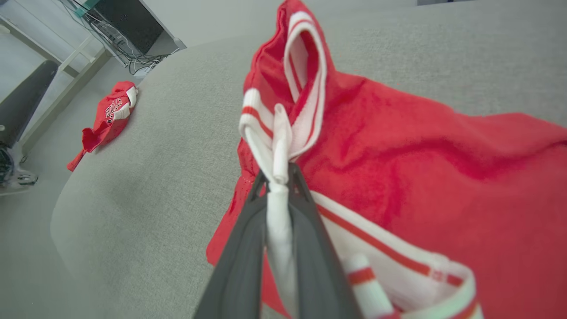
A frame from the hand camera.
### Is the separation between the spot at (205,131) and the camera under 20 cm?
No

